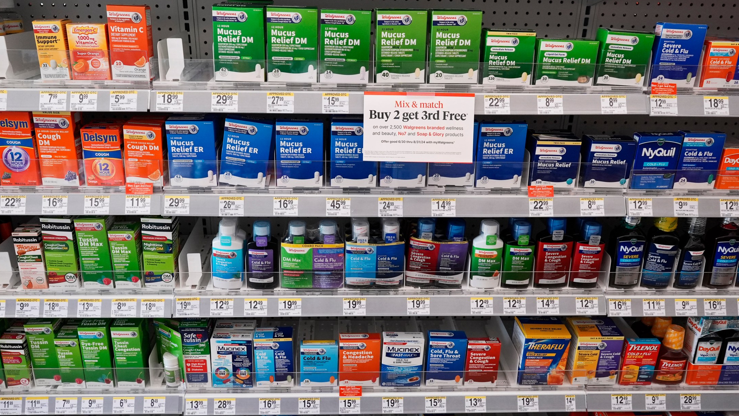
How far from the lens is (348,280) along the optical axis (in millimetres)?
2264

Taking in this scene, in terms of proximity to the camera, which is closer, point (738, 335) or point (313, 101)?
point (313, 101)

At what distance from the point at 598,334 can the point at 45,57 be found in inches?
97.5

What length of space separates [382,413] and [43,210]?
5.25 ft

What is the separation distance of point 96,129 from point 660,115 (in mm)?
2178

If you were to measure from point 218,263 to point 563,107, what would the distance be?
1.48 m

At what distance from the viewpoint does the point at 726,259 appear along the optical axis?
2.32 metres

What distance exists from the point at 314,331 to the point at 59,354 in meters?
1.09

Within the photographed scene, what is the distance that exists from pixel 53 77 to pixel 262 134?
2.61 feet

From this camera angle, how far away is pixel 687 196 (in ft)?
7.25

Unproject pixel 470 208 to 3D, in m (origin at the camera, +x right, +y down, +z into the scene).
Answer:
(0.40, 0.00, 2.15)

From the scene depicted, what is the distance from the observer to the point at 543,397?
7.88 ft

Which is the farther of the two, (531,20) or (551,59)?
(531,20)

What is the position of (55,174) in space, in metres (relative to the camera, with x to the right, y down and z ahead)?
(-1.23, -0.13, 2.14)

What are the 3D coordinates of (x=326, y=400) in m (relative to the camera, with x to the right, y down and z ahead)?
(-0.19, 0.83, 2.36)

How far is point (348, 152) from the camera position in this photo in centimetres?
212

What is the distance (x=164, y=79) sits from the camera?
2.05 metres

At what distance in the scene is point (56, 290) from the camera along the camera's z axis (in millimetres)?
2258

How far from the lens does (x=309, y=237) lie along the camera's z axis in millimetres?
2296

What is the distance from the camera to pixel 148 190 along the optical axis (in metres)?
2.11
